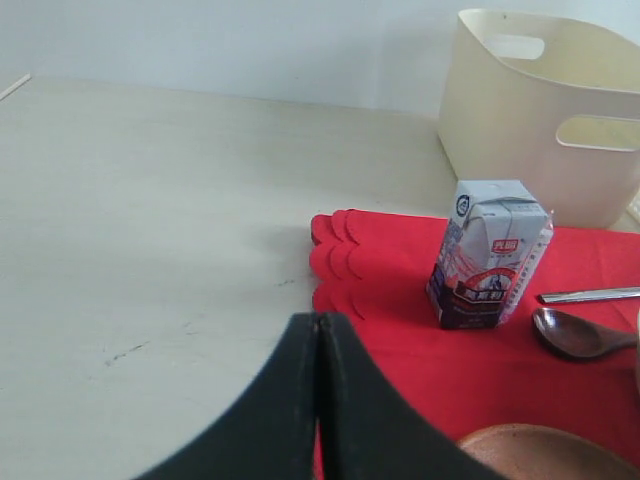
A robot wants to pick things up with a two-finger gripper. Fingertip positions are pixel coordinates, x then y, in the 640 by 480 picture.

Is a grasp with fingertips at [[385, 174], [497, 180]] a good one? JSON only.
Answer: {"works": false, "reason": "misses"}

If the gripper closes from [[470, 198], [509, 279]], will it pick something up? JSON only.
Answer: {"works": true}

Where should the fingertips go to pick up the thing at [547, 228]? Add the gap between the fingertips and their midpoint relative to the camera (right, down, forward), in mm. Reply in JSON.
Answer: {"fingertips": [[431, 209], [561, 256]], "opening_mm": 85, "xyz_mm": [115, 9, 324]}

